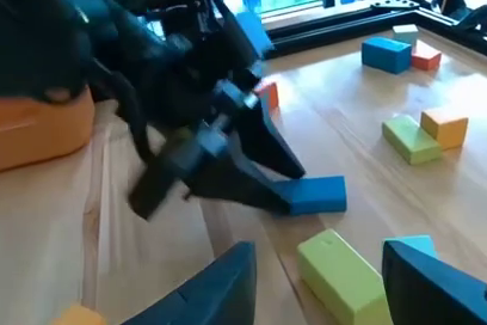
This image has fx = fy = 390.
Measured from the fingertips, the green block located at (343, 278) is 12.2 centimetres away.
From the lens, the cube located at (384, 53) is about 49.3 centimetres away.
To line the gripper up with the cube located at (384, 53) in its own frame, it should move 11.2 centimetres right and 4.5 centimetres up.
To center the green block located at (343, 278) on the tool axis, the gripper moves 2.1 centimetres right and 7.2 centimetres down.
